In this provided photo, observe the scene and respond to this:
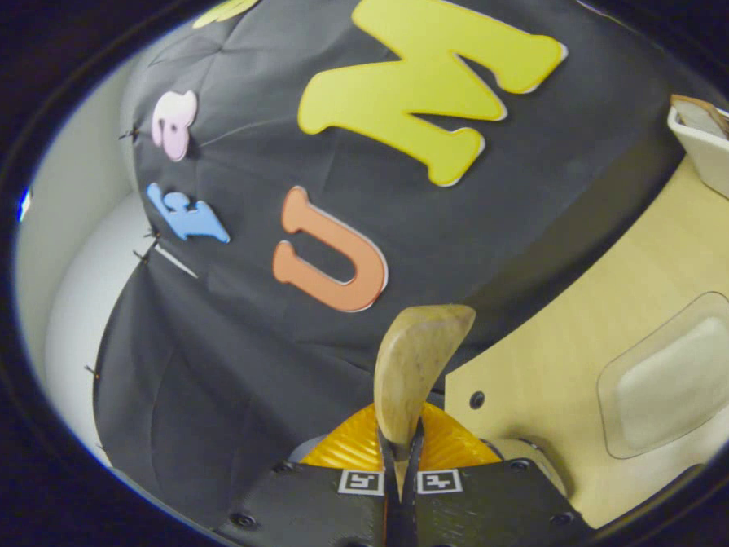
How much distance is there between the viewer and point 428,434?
0.294 feet

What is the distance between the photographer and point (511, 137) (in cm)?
30.5

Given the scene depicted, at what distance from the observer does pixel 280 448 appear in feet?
2.94

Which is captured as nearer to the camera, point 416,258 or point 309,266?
point 416,258

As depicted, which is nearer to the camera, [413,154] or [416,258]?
[413,154]

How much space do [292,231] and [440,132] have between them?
1.227ft

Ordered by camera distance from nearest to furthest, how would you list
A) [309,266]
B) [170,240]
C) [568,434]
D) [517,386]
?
1. [568,434]
2. [517,386]
3. [309,266]
4. [170,240]

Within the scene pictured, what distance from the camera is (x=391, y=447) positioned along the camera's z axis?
0.08 m

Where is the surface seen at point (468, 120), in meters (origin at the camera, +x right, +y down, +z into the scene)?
(0.139, -0.258, 0.309)

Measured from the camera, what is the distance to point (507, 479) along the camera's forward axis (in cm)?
4.9

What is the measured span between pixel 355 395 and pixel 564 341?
2.305ft

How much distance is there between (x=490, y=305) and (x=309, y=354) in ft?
1.98

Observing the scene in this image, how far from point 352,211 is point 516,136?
321 millimetres

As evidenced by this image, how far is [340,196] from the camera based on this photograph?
476 millimetres

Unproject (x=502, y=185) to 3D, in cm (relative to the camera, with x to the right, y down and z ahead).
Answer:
(21.2, -16.6, 36.8)

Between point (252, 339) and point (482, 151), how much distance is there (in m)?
0.90

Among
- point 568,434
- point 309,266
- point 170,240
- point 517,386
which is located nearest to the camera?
point 568,434

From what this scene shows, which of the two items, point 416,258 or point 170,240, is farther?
point 170,240

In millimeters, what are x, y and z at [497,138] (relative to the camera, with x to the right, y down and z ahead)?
(185, -233, 316)

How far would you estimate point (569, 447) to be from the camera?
0.24 meters

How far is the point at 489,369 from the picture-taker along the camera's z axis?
576 millimetres

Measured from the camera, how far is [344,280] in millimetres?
632

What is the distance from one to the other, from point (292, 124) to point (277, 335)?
0.72m
